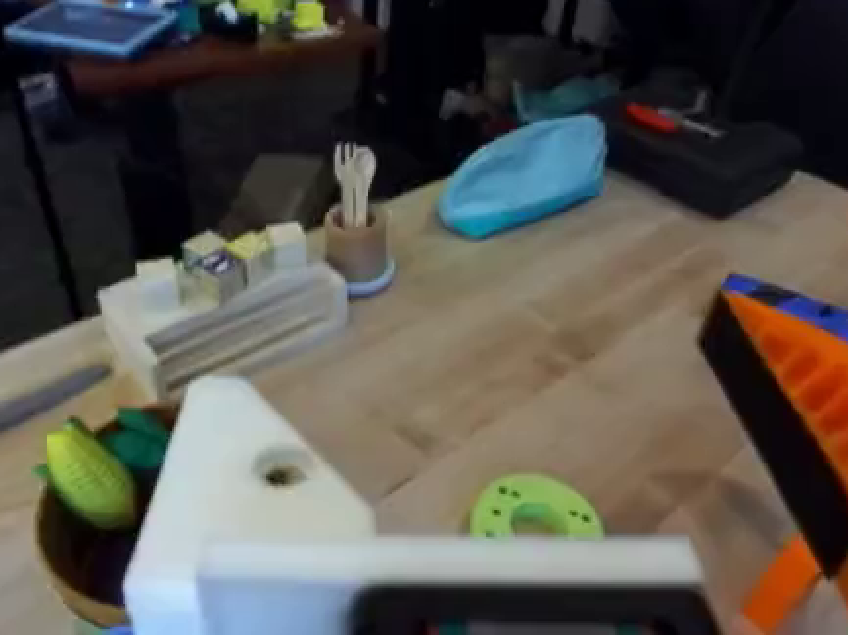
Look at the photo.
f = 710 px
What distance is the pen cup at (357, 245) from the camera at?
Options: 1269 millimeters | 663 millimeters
663 millimeters
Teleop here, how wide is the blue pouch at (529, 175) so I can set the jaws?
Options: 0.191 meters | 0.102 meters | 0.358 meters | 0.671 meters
0.102 meters
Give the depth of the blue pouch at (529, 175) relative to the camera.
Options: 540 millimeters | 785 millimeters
785 millimeters
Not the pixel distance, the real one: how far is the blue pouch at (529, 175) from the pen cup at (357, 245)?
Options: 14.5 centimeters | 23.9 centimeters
23.9 centimeters
